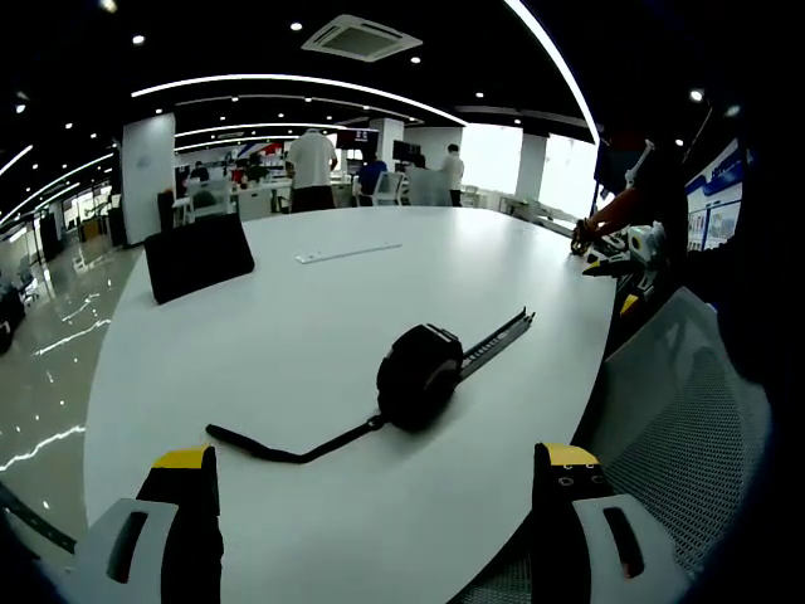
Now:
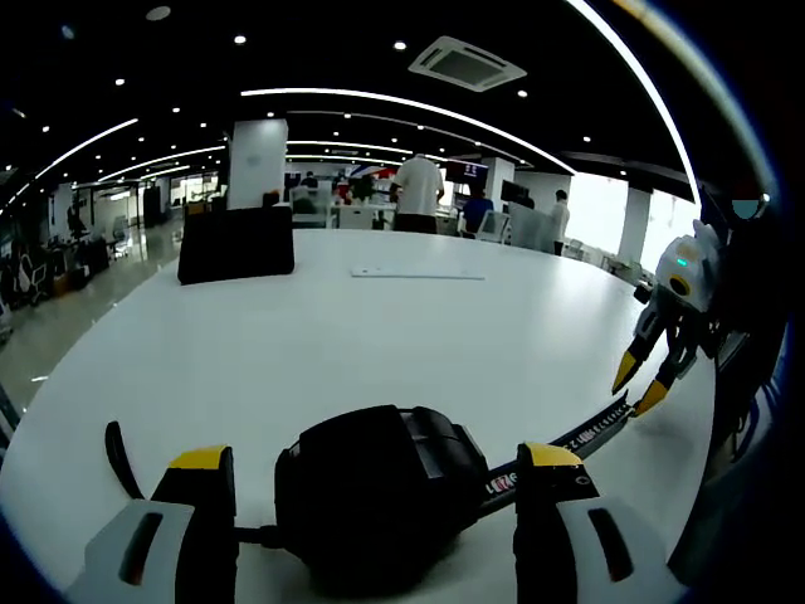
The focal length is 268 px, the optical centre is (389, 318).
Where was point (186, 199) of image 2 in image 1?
[80, 218]
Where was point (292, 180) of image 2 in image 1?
[182, 174]
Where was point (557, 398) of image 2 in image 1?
[478, 317]
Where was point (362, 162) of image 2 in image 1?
[248, 142]
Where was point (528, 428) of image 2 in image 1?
[464, 337]
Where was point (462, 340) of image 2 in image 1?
[407, 294]
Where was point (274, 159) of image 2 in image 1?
[164, 156]
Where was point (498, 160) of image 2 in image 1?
[387, 120]
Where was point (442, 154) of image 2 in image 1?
[329, 121]
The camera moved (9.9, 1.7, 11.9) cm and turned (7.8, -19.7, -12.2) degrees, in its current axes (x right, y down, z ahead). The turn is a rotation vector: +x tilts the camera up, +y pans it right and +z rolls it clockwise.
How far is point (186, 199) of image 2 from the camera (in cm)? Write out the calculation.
In image 1: (80, 218)
Lens distortion: too large to triangulate
Estimated depth ≈ 413.5 cm
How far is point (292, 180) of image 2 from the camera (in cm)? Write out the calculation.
In image 1: (182, 174)
Lens distortion: too large to triangulate
Estimated depth ≈ 496.4 cm
